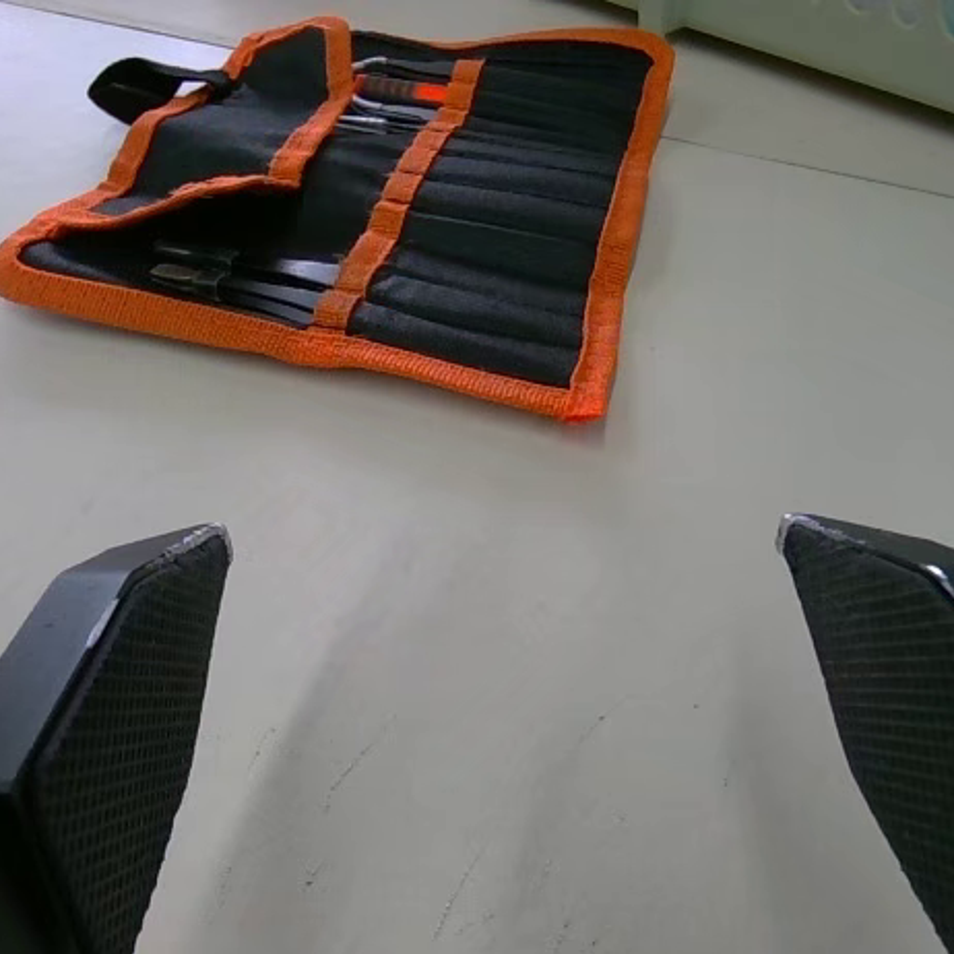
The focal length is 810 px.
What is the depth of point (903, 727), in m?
0.077
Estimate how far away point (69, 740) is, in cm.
6.0
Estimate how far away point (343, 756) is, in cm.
12.6
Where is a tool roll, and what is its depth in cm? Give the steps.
Pixel: (358, 197)
Edge pixels: (130, 128), (638, 233)
Span in the image = √((638 − 130)² + (233 − 128)²) = 519 px
Real span ≈ 14.9 cm
Distance from the camera = focal length × real span / span in the image = 810 × 14.9 / 519 = 23.3 cm
